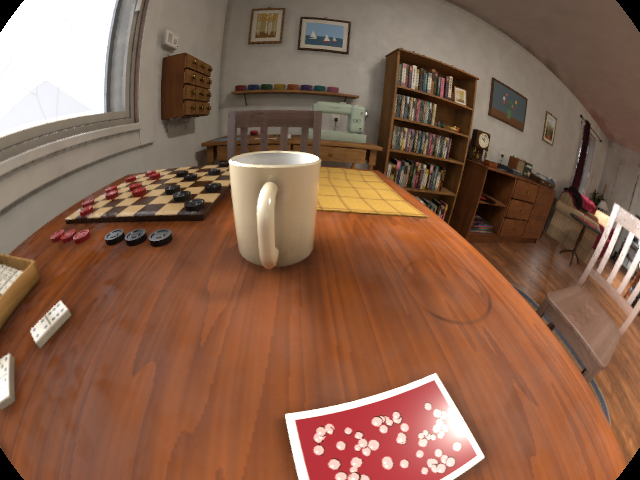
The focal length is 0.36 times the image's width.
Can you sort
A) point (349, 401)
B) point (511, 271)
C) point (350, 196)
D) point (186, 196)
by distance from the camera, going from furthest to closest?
point (511, 271)
point (350, 196)
point (186, 196)
point (349, 401)

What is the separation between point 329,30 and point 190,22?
1107mm

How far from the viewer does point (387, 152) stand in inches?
64.83

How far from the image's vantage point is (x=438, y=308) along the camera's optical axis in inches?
6.54

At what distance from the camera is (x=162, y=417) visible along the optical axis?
0.245 ft

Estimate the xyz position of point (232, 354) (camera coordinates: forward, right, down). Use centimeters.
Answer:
(12.1, -5.3, 7.0)

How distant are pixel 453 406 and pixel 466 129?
224.7 centimetres

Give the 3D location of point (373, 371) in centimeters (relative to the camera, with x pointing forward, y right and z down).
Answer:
(11.9, 3.2, 7.8)

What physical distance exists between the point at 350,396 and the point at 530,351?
0.511 ft

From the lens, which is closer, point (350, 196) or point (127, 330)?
point (127, 330)

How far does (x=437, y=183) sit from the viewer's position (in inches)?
72.38

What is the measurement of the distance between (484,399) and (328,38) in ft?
7.079

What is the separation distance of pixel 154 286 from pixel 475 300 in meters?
0.287

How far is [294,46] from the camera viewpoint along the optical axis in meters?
1.393

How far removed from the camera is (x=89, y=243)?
7.84 inches

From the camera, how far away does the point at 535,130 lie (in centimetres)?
180.5

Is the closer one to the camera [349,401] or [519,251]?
[349,401]

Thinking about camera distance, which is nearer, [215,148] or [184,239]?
[184,239]

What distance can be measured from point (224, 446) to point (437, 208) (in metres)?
2.250

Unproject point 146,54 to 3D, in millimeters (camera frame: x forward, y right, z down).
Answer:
(527, -716, -766)

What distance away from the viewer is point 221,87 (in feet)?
4.914

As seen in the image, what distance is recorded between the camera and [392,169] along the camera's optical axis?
1747 mm

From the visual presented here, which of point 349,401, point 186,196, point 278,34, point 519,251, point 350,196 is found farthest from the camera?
point 519,251
